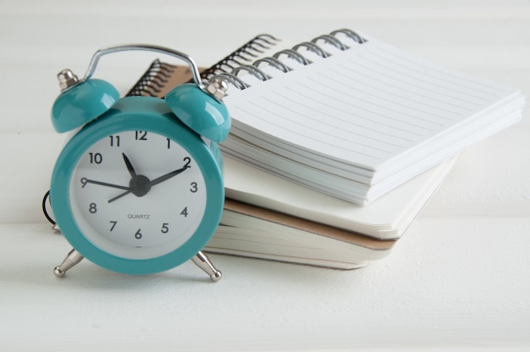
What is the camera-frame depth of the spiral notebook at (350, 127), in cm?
55.2
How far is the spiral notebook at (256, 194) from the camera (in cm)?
51.1
